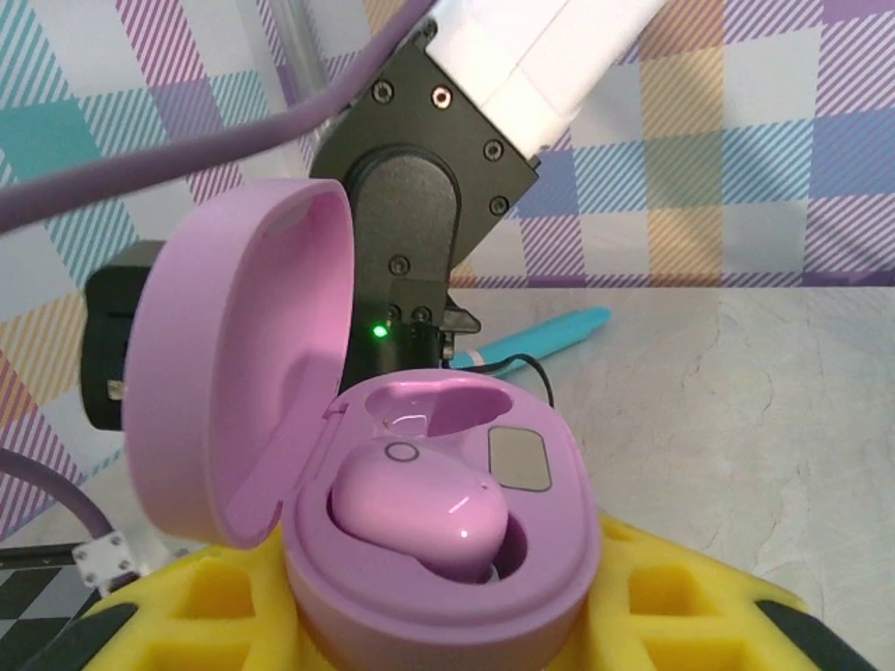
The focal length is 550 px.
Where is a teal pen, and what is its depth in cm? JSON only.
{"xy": [564, 332], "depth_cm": 56.5}
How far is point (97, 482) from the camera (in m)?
0.539
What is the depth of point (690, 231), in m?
0.692
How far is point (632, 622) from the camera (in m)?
0.057
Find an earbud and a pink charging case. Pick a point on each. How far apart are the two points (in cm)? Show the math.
Earbud: at (406, 496), depth: about 6.2 cm
Pink charging case: at (241, 427), depth: about 7.4 cm
Gap across the image: about 2.4 cm
Depth gap = 7.4 - 6.2 = 1.2 cm
Total distance = sqrt(gap across the image^2 + depth gap^2) = sqrt(2.4^2 + 1.2^2) = 2.7 cm
